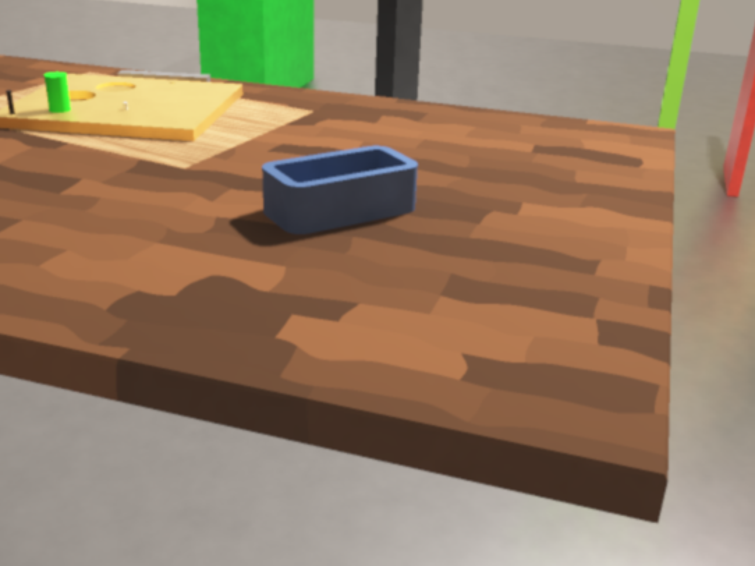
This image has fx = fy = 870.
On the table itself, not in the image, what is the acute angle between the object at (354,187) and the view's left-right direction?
31°.
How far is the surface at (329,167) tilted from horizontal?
90°.
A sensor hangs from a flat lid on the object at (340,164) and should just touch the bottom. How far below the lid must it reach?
3 centimetres.
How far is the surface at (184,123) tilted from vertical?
88°.
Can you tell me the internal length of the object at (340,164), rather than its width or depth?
10 centimetres.
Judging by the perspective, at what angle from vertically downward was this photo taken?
64°.
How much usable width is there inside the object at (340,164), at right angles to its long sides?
4 centimetres.
